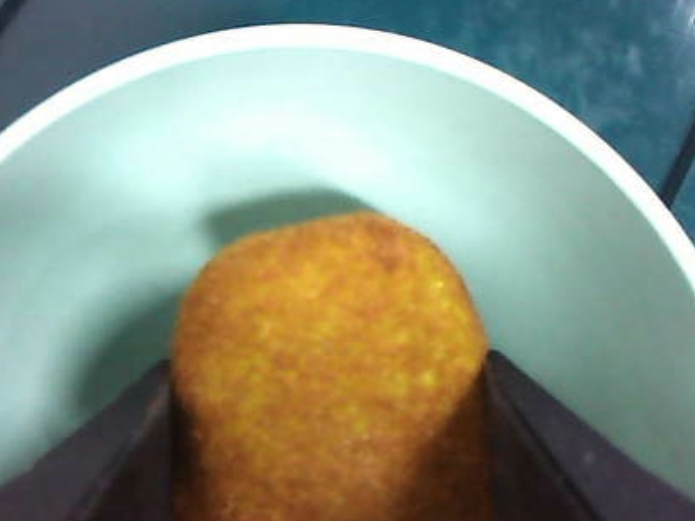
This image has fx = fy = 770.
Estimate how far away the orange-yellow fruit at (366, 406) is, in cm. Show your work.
Actual size ≈ 4.3 cm
Opposite edges: (176, 406), (484, 406)
Size in pixels = 484 − 176 = 308 px
Distance = focal length × actual size / size in pixels = 770 × 4.3 / 308 = 10.8 cm
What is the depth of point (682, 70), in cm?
17.3
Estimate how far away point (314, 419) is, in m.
0.101
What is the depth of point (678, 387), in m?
0.113
